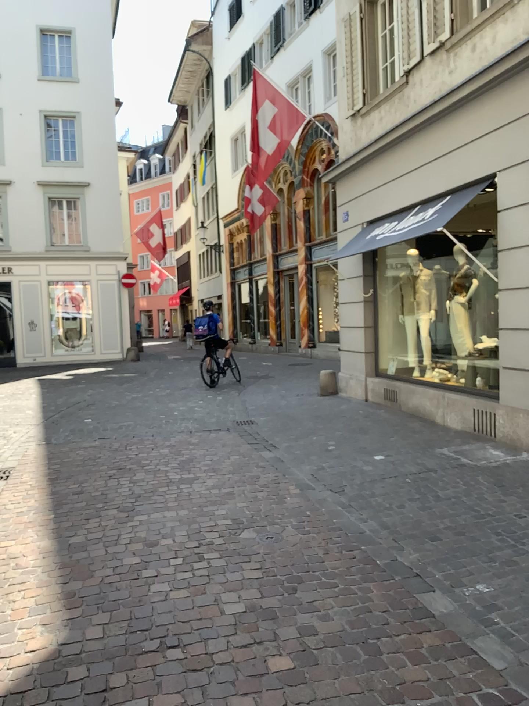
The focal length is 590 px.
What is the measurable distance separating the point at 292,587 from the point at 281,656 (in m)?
0.66

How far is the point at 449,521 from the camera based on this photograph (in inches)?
166

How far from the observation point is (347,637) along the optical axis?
280 centimetres

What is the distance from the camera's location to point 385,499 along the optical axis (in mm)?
4738

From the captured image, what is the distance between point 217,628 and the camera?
287cm

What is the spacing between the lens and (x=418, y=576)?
3426 mm

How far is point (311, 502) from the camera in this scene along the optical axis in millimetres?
4762

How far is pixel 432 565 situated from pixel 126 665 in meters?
1.88

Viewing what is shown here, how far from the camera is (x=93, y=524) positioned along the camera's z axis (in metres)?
4.38

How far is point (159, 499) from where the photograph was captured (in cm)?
491

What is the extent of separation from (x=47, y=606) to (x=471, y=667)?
84.6 inches

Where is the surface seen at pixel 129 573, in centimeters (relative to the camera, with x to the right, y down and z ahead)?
(-81, 132, 350)

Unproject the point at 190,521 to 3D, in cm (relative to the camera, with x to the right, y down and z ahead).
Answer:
(-56, 126, 436)

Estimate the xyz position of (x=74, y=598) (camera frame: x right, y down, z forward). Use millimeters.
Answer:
(-1046, 1353, 3225)

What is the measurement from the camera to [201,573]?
3473 millimetres
